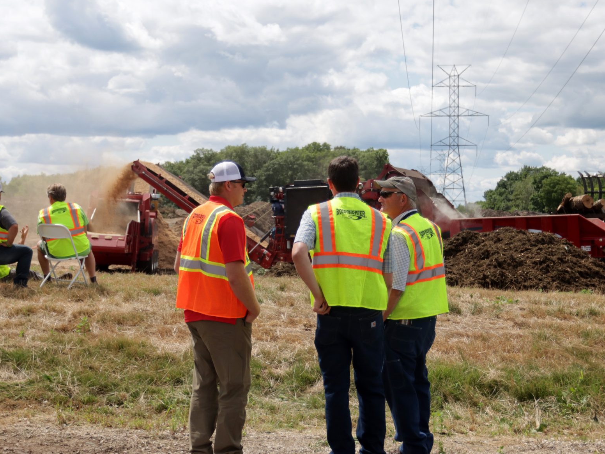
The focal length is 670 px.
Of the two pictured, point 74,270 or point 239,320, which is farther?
point 74,270

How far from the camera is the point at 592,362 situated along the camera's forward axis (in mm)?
7150

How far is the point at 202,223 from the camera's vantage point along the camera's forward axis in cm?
412

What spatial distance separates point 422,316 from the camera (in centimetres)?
435

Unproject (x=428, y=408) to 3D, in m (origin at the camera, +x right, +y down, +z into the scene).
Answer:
(0.84, 1.21, 4.52)

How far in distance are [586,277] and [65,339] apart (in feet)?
37.5

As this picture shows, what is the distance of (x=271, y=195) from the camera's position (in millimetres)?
17121

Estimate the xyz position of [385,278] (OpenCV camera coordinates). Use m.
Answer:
(0.51, 0.32, 4.20)

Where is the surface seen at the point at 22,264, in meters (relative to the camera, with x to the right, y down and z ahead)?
(-4.11, 0.55, 9.74)

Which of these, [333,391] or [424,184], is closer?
[333,391]

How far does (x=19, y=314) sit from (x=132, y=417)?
141 inches

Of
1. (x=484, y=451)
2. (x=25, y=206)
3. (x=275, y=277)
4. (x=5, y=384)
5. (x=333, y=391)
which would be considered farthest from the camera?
(x=25, y=206)

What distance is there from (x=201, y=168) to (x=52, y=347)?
54.9m

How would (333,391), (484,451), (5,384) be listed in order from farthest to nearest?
(5,384) > (484,451) > (333,391)

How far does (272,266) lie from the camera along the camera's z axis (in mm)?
18258

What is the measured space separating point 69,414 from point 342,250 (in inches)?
111

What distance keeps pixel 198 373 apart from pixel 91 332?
3.88m

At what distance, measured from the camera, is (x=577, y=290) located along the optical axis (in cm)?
1414

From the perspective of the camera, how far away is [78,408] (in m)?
5.63

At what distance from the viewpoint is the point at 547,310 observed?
10305 mm

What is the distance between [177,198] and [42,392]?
42.9 ft

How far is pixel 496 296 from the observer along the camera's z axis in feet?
39.2

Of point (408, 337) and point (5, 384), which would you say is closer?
point (408, 337)
